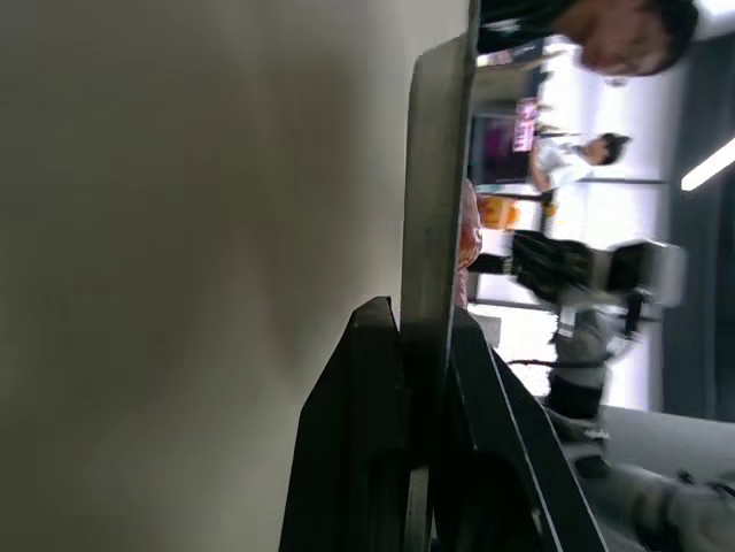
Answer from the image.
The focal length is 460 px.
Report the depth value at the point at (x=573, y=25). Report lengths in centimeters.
81.9
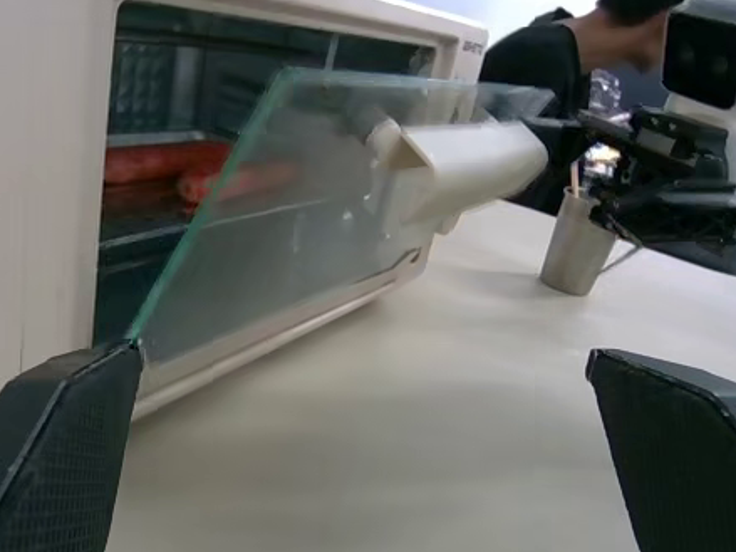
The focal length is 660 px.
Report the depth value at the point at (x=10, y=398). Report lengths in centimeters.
6.9
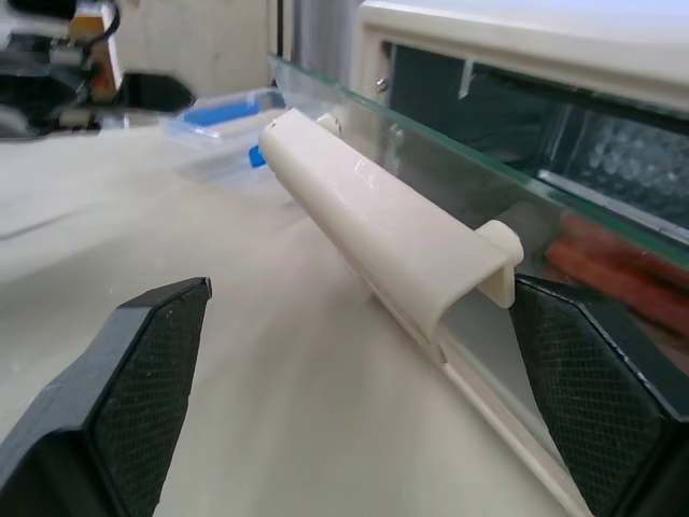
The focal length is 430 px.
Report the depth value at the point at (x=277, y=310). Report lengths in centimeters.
32.2
